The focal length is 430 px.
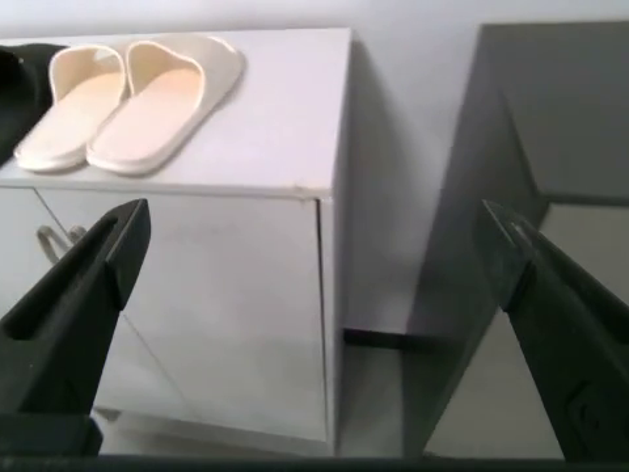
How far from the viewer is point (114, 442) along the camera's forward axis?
85.1 centimetres

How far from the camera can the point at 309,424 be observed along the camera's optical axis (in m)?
0.760

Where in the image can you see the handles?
[46, 239]

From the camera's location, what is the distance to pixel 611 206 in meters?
0.320

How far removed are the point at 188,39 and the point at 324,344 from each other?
381 mm

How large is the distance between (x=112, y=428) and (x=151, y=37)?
2.540ft

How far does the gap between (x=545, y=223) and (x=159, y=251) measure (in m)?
0.339

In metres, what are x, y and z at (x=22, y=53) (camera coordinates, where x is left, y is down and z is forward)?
(0.321, -0.202, 0.446)

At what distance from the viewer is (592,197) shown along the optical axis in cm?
32.0

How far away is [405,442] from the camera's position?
0.899 metres

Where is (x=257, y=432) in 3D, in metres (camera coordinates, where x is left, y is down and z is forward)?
(0.113, 0.386, 0.836)

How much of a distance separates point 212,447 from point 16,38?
2.505 feet

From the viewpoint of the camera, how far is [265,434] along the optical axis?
845mm

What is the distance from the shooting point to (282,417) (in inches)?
29.55

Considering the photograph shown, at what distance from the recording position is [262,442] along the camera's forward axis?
83.7cm
